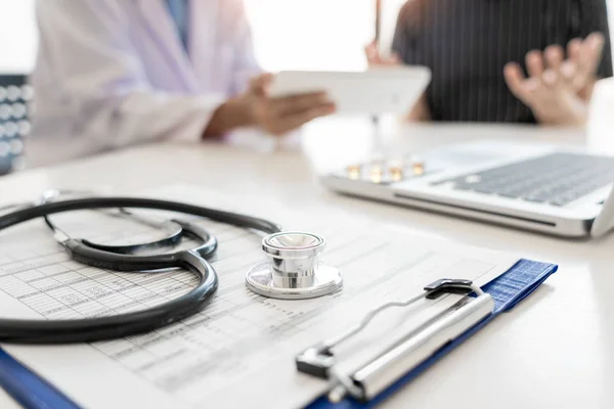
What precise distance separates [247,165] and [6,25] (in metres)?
1.72

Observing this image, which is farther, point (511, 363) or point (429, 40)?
point (429, 40)

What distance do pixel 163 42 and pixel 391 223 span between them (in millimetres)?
762

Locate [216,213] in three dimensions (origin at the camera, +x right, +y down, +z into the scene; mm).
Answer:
(-71, 7, 439)

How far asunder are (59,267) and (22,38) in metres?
2.04

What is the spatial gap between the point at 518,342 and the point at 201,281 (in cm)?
16

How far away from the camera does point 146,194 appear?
571 mm

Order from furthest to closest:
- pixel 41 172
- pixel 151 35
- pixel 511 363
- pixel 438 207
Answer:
pixel 151 35 > pixel 41 172 > pixel 438 207 > pixel 511 363

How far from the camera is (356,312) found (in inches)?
11.1

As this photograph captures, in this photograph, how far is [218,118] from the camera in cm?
98

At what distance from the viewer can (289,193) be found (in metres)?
0.59

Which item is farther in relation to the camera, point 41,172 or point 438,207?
point 41,172

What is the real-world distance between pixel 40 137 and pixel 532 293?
3.11 feet

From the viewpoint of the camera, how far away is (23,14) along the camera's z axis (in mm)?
2066

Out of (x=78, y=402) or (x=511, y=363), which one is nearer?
(x=78, y=402)

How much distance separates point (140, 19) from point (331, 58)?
1.56 m

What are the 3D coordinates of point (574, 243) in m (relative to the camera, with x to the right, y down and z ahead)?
(0.20, 0.03, 0.42)

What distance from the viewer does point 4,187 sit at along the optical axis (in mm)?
640

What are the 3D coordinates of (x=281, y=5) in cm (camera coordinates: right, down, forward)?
(-11, -91, 256)

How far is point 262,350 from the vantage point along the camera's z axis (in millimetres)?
243

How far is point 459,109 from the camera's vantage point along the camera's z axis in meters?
1.79

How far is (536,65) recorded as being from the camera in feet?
3.84

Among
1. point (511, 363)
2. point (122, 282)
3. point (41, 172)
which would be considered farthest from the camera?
point (41, 172)
